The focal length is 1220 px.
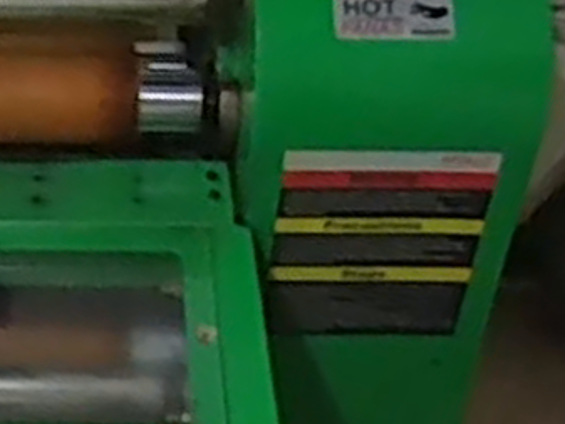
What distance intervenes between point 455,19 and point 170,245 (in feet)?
1.11

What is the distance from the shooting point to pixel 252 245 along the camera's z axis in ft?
3.96

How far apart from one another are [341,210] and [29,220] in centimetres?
30.4

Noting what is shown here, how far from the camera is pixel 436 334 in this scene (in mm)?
1313

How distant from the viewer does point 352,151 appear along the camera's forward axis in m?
1.17

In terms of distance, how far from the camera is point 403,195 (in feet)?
3.96

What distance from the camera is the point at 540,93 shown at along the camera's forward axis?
1174 mm

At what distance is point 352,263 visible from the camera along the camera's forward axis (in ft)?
4.10

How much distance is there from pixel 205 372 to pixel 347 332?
281 mm

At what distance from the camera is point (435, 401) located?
54.72 inches

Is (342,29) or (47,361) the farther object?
(47,361)

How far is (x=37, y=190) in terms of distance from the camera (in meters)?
1.21

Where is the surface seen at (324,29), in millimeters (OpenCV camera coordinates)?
(37, -165, 1118)

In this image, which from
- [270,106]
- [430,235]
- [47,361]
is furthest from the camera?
[47,361]

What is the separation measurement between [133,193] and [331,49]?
0.850ft

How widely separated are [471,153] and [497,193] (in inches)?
2.39

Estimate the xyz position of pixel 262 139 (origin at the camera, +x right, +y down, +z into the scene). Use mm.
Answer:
(-19, -67, 1137)

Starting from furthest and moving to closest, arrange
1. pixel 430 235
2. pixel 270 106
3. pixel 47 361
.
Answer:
1. pixel 47 361
2. pixel 430 235
3. pixel 270 106

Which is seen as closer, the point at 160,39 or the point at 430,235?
the point at 430,235

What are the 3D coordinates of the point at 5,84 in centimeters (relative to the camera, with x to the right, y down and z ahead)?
(-27.5, -12.8, 119.9)

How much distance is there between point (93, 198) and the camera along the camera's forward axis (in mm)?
1216

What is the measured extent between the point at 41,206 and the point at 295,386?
0.35m
